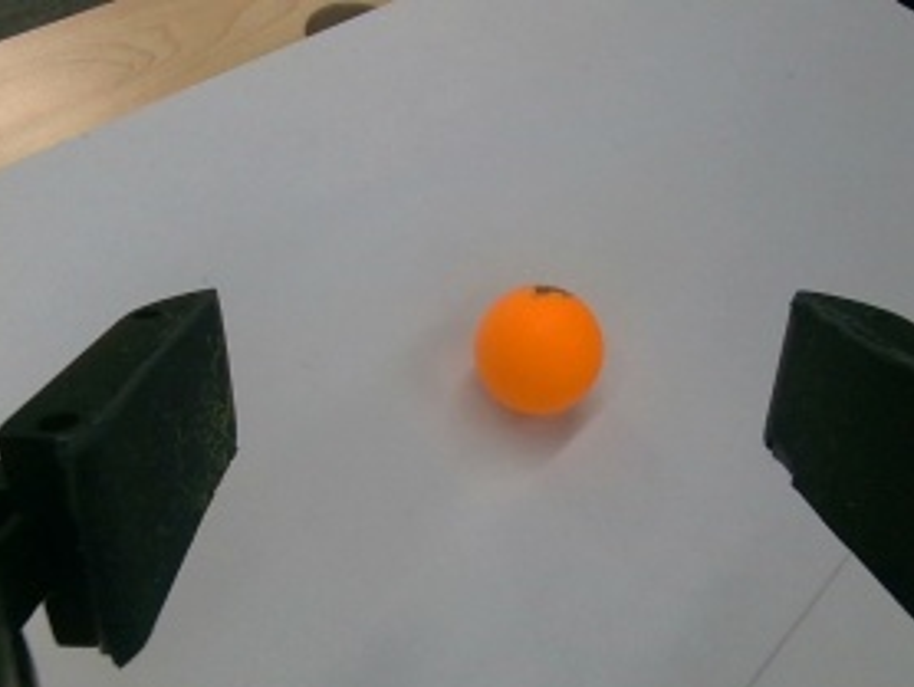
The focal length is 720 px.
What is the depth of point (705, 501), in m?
0.23
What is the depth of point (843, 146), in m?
0.33
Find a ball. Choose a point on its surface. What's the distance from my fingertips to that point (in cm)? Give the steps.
Where the fingertips would meet: pixel (488, 363), depth ≈ 10.8 cm
Ball: pixel (540, 350), depth ≈ 20.8 cm
Ahead = object depth − fingertip depth = 20.8 − 10.8 = 10.0 cm
Right of the fingertips ≈ 2.0 cm
Down from the fingertips ≈ -0.8 cm
Straight-line distance = √(ahead² + right² + down²) = √(10.0² + 2.0² + (-0.8)²) = 10.2 cm
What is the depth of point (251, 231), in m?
0.26
